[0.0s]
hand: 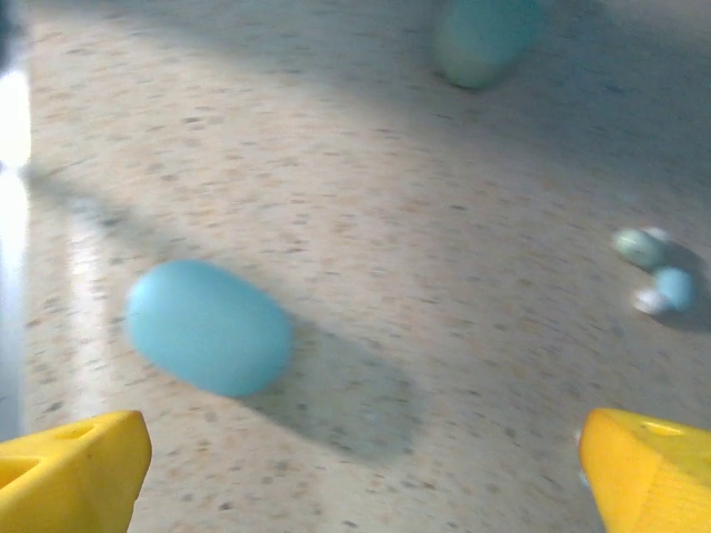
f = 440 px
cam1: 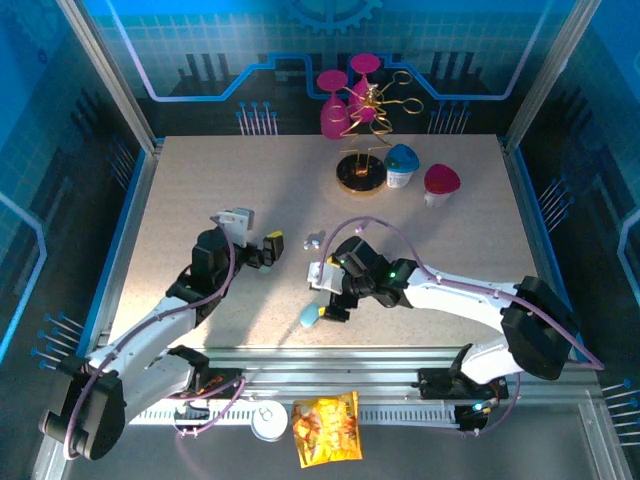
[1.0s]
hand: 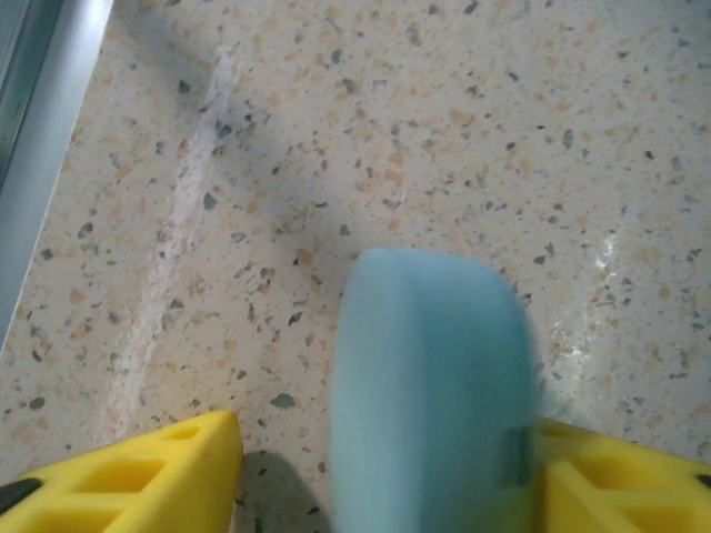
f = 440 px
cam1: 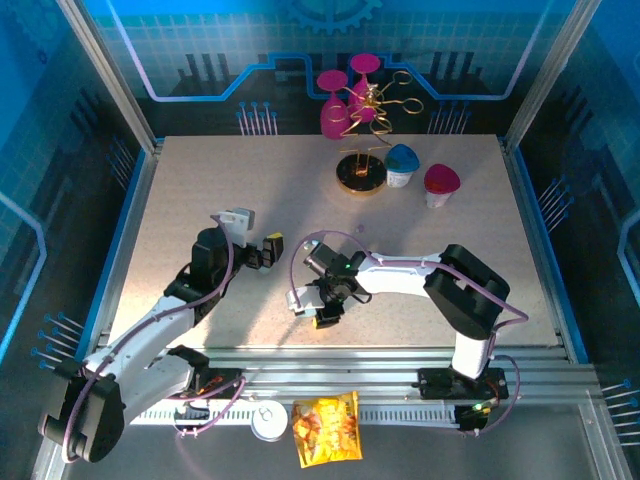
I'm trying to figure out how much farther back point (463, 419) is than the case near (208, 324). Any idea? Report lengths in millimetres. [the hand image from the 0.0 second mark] Looks like 40 millimeters.
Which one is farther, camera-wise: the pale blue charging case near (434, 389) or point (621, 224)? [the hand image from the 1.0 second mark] Farther: point (621, 224)
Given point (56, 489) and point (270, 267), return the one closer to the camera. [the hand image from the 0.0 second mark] Point (56, 489), I think.
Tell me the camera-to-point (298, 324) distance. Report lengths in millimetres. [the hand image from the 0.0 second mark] 183 millimeters from the camera.
